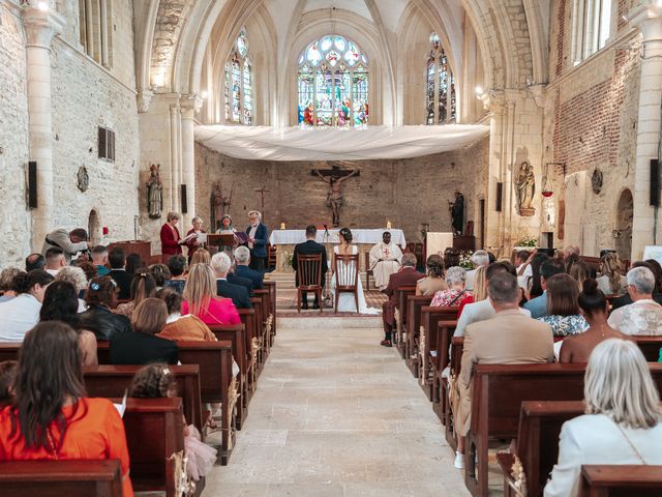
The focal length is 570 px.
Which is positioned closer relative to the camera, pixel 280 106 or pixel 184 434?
pixel 184 434

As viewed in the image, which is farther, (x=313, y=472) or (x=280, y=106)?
(x=280, y=106)

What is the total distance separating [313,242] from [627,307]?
6.08m

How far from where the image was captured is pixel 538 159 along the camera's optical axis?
14.4 m

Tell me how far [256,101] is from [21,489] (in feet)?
70.3

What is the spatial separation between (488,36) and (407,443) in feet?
41.4

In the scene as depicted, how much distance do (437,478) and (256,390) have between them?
98.2 inches

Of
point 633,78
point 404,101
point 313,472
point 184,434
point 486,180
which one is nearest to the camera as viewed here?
point 184,434

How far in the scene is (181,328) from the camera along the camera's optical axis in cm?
410

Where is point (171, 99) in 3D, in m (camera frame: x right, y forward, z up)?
(-3.99, 14.34, 3.70)

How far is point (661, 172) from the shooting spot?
8797mm

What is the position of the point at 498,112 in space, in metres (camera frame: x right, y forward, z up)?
(4.23, 14.55, 3.44)

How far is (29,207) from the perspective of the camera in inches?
333

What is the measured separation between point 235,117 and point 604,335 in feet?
63.0

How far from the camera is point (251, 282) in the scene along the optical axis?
732cm

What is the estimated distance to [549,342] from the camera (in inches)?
136

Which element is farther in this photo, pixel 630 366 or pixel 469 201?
pixel 469 201

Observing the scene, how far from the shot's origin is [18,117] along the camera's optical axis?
325 inches

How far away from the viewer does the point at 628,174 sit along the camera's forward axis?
9820 millimetres

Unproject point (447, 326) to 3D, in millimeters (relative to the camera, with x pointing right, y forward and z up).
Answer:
(974, 4812, -654)

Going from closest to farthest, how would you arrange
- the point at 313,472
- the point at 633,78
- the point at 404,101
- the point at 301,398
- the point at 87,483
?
the point at 87,483, the point at 313,472, the point at 301,398, the point at 633,78, the point at 404,101

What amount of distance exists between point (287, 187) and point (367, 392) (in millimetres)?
17900

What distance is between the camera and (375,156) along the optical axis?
14.8 m
